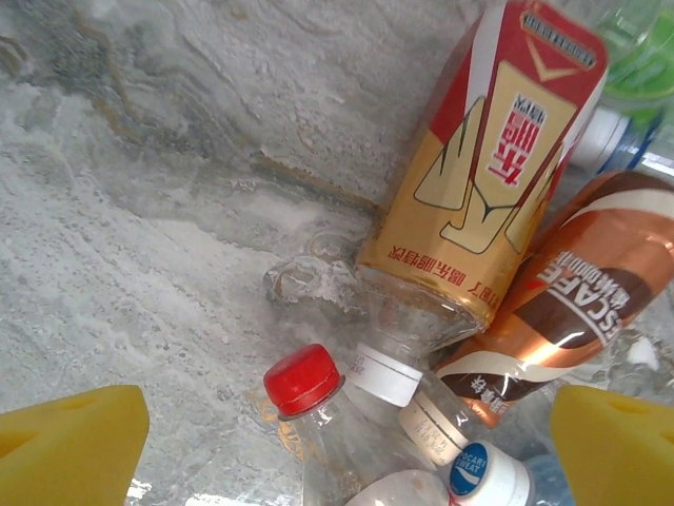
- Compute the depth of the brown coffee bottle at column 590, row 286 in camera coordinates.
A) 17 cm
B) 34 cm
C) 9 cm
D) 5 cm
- A)
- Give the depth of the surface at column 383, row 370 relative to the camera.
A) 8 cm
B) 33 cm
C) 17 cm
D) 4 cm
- C)
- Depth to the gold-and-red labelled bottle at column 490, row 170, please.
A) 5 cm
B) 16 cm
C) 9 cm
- B)
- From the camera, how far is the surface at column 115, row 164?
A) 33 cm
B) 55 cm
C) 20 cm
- C)
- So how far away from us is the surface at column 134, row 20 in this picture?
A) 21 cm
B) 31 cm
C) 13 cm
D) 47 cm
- A)
